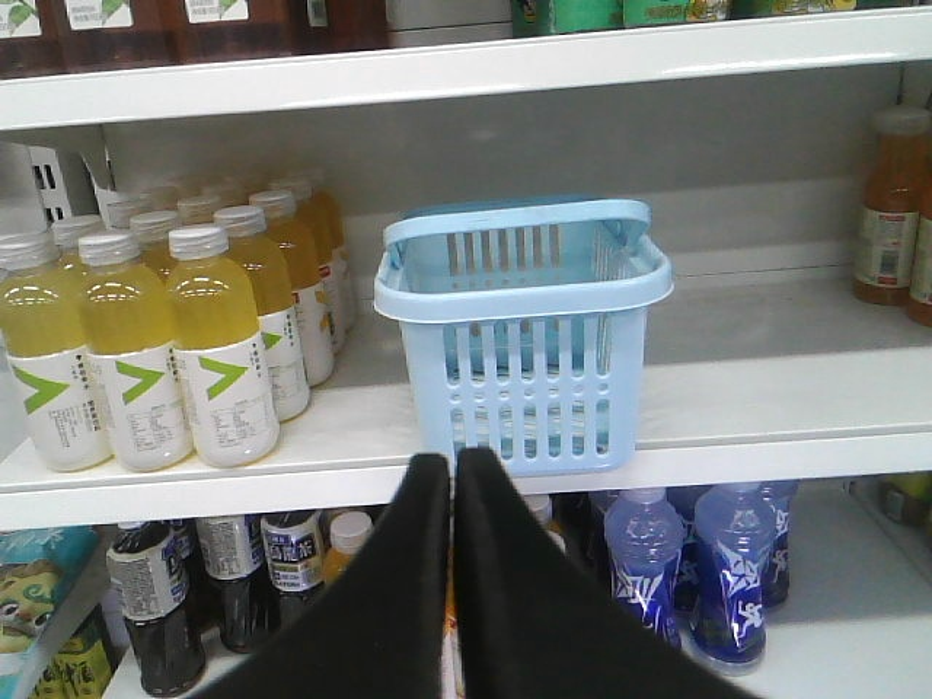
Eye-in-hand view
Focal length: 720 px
What tool-frame translation puts the tip on the shelf lip at (739, 47)? Answer in m. Return JSON. Use signs: + is right and down and forward. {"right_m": 0.184, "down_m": -0.064, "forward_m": 0.369}
From the fingertips, how far forward (along the gripper axis) is the pale blue basket? Answer in m. Return JSON. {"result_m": 0.317}
Check whether the end effector's approach axis comes within 0.044 meters of the pale blue basket. Return JSON. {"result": false}
